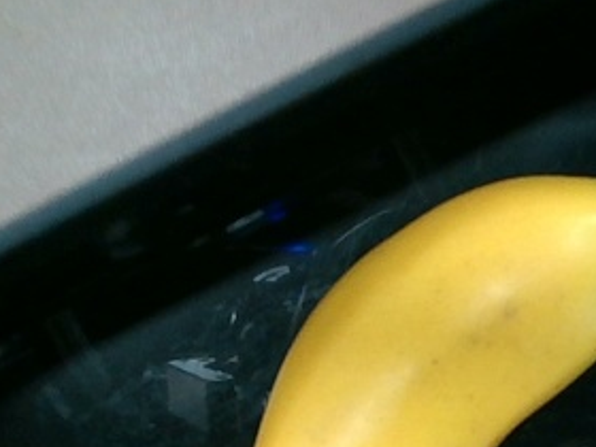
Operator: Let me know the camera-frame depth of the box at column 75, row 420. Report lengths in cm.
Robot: The camera is 22.9 cm from the box at column 75, row 420.
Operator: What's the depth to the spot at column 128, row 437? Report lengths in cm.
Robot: About 22.9 cm from the camera.
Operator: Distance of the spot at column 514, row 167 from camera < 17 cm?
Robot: no
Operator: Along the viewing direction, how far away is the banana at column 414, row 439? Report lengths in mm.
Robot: The camera is 119 mm from the banana at column 414, row 439.
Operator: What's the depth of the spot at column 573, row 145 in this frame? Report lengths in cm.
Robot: Close to 22.6 cm.
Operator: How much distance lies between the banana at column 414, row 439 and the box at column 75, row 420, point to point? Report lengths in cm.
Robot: About 13.8 cm.
